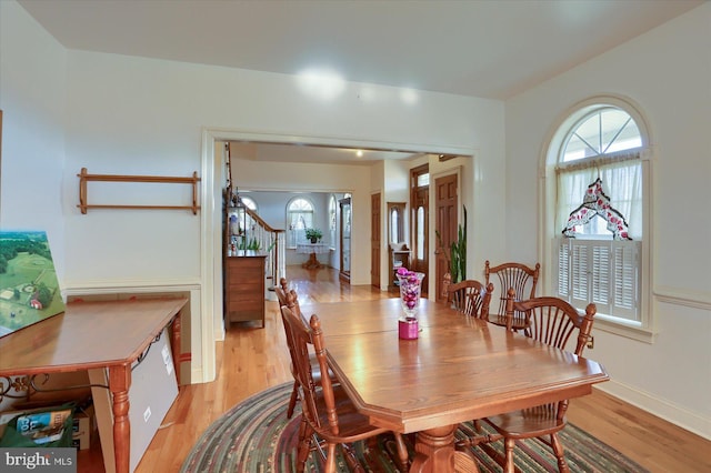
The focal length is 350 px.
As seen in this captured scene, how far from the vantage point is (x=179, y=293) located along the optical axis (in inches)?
113

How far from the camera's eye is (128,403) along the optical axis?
1.60m

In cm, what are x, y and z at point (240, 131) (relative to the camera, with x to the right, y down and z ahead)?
(-99, -90, 301)

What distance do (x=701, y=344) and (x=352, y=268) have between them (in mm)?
6035

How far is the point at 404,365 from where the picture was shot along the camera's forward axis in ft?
4.55

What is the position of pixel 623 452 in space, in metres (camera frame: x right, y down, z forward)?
(1.53, 1.23, 1.99)

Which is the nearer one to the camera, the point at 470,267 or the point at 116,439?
the point at 116,439

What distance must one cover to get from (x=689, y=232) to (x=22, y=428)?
4.10m

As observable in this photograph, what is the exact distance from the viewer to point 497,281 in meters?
3.84

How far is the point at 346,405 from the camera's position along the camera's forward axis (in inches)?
66.0

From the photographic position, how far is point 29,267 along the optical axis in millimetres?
2105

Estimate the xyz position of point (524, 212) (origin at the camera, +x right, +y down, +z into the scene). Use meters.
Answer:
(1.75, -0.25, 3.61)

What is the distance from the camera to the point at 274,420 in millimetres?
2352

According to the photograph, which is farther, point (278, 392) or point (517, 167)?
point (517, 167)

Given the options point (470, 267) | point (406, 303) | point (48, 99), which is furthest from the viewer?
point (470, 267)

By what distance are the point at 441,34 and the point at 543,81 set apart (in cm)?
144

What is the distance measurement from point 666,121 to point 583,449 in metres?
2.22

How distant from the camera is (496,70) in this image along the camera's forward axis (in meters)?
3.09

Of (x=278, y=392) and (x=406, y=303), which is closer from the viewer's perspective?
(x=406, y=303)

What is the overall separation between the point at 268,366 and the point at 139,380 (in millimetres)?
1373

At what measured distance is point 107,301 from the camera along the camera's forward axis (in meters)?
2.68

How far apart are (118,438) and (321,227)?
10642 mm

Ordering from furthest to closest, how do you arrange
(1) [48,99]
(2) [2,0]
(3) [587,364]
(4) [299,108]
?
1. (4) [299,108]
2. (1) [48,99]
3. (2) [2,0]
4. (3) [587,364]
